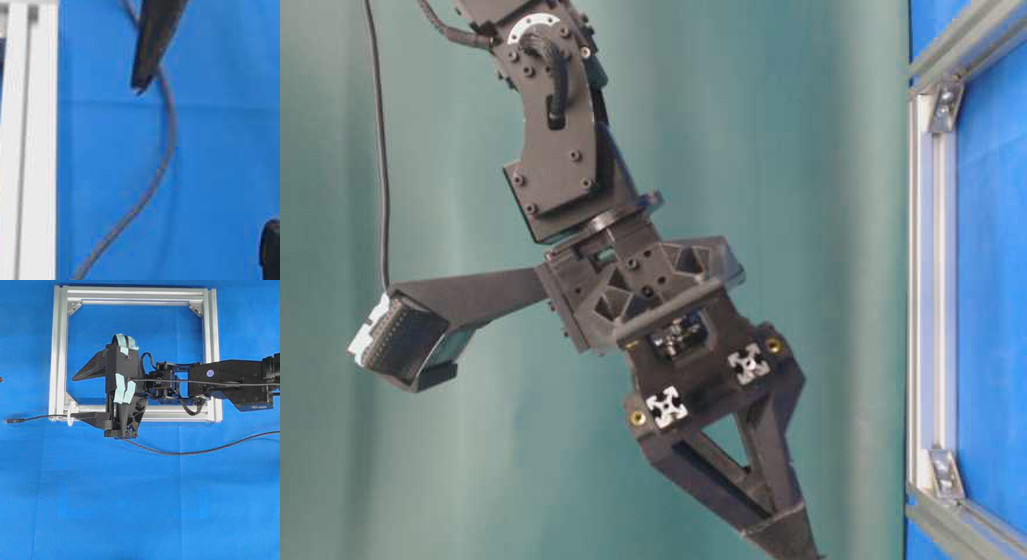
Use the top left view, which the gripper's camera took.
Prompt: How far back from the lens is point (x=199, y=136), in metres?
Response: Measured from the camera, point (x=199, y=136) is 0.520 m away.

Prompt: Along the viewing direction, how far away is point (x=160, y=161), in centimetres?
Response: In camera coordinates, point (x=160, y=161) has a depth of 49.6 cm.

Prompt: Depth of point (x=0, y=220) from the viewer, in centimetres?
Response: Measured from the camera, point (x=0, y=220) is 41.6 cm away.

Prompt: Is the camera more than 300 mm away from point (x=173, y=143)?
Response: Yes

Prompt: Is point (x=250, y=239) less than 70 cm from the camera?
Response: Yes

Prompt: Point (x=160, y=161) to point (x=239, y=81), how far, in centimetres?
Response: distance from point (x=160, y=161) to point (x=239, y=81) is roughly 10.3 cm

